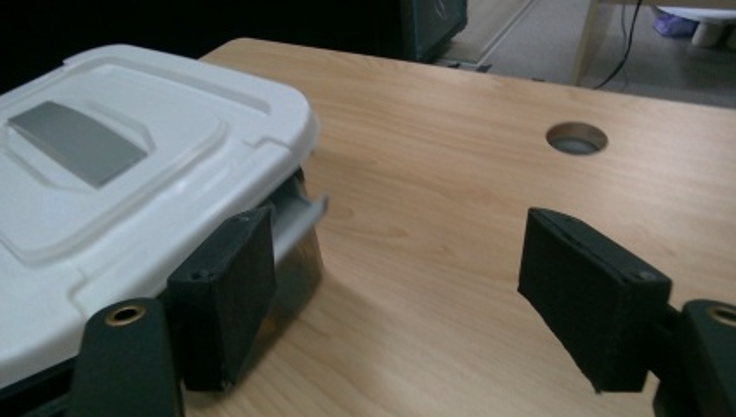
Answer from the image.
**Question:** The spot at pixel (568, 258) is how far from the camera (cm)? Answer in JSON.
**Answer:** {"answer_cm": 7.8}

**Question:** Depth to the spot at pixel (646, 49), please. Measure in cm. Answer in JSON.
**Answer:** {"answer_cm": 163.6}

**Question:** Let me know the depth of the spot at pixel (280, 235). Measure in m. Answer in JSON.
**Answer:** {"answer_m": 0.170}

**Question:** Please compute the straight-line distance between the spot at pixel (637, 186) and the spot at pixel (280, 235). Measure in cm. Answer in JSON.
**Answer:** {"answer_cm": 27.2}

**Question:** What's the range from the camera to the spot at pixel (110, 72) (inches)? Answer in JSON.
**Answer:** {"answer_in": 10.2}

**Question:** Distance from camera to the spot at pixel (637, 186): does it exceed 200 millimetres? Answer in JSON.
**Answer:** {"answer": true}

